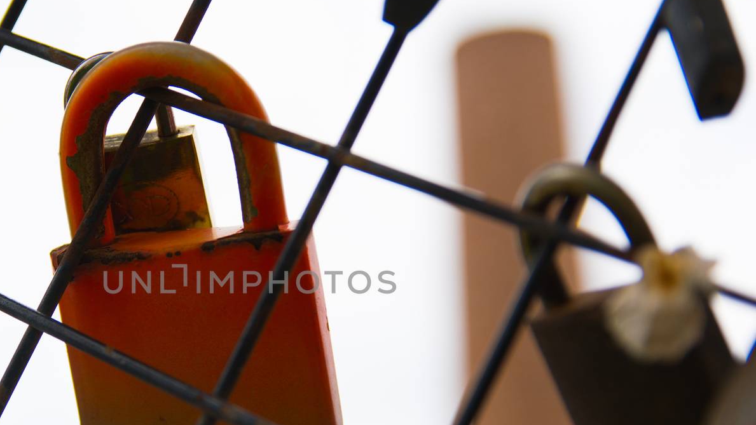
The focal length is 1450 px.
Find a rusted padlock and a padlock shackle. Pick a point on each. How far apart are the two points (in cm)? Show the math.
Rusted padlock: at (189, 283), depth ≈ 34.3 cm
Padlock shackle: at (164, 74), depth ≈ 31.3 cm
Difference in the image plane ≈ 4.5 cm
Depth difference = 34.3 − 31.3 = 3.0 cm
Total distance = √(difference in the image plane² + depth difference²) = √(4.5² + 3.0²) = 5.4 cm
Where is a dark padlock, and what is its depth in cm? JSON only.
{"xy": [608, 374], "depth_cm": 27.3}
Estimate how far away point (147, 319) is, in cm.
34.5
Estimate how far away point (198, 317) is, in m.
0.34
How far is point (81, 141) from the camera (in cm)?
33.1
